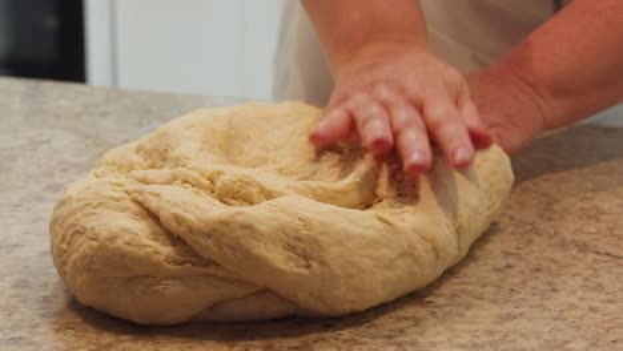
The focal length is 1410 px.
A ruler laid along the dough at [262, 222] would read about 33.0 centimeters.
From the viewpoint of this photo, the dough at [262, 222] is 100.6 centimeters away.
